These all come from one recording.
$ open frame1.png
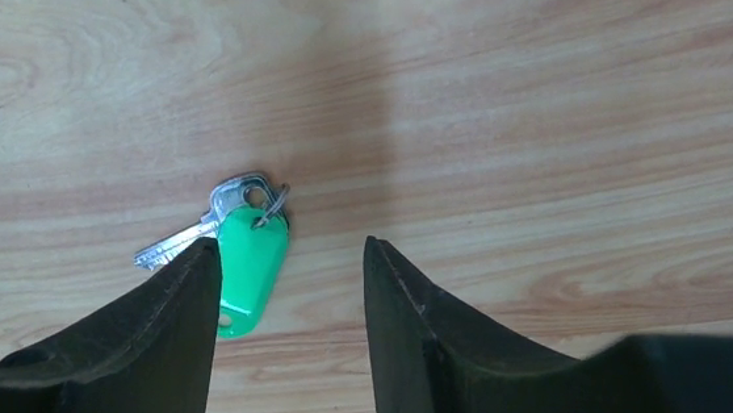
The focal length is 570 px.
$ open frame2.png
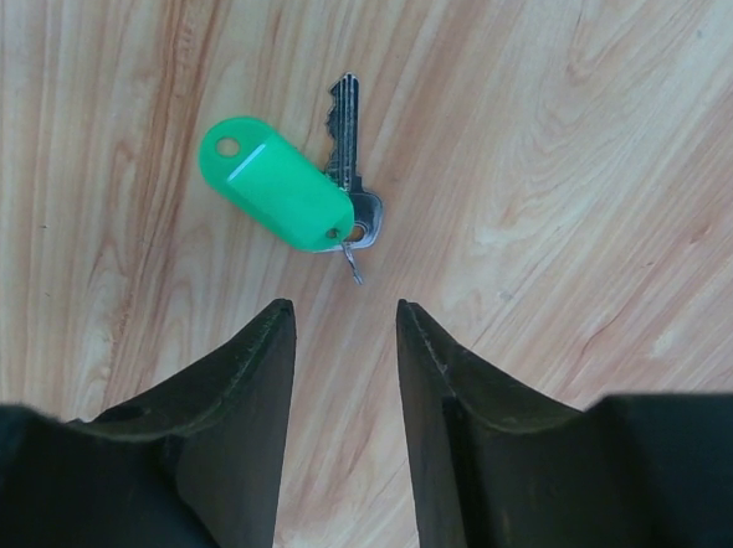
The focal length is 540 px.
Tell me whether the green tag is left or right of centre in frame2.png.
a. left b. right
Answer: a
